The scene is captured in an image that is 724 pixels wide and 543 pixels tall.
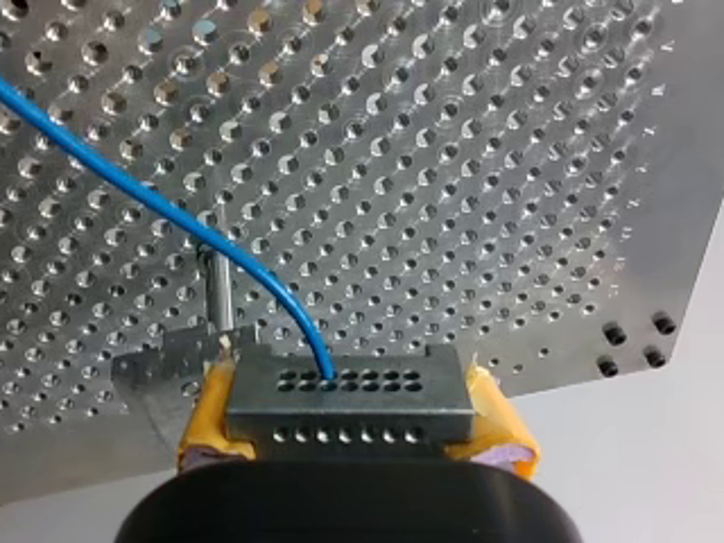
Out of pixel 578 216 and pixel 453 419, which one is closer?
pixel 453 419

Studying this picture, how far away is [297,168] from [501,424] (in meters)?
0.191

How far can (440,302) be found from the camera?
364 mm

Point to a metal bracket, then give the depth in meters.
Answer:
[157,365], 0.202 meters

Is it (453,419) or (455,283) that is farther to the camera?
(455,283)

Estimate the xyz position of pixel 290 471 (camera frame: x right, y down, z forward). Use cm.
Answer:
(-0.9, 2.6, 8.8)

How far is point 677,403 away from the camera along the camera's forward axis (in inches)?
24.59

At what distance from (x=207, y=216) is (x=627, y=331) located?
0.259 metres

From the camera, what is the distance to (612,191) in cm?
33.9

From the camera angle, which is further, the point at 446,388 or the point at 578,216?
the point at 578,216

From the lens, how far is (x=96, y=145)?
0.880 feet

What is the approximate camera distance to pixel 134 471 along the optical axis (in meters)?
0.409

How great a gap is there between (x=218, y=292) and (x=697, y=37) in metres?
0.227

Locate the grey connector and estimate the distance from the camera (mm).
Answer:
(345,385), 125 mm

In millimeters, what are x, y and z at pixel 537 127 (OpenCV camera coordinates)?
(77, -63, 305)

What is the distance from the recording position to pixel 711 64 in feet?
0.986

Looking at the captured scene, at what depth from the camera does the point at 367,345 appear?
37.5cm

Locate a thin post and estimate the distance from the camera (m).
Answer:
(220,297), 0.289 m

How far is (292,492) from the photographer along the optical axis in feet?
0.277

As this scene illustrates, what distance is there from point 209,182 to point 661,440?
496mm
